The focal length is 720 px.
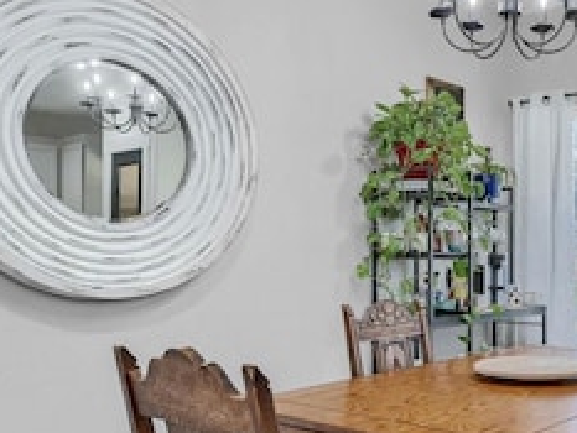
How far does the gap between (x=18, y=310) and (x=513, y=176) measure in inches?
111

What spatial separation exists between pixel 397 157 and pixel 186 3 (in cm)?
118

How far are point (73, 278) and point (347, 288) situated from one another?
4.36 ft

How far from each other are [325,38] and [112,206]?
4.41ft

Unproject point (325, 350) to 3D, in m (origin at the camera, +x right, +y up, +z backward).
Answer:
(0.19, -0.64, -3.49)

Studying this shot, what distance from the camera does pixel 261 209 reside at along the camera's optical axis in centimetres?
330

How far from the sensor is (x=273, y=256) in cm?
333

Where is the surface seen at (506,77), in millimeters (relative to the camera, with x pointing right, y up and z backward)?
(1397, 900, -4499)

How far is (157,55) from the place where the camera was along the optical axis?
2.99 m

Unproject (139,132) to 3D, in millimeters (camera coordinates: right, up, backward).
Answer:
(-509, 304, -2957)

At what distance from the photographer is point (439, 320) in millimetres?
3827

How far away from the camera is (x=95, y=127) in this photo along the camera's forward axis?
287 centimetres

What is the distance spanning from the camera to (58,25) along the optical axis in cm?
279

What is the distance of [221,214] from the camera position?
10.2ft

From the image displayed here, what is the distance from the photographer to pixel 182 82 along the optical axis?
10.0 feet

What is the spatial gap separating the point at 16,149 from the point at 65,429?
0.97 m

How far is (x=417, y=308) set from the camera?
277 cm
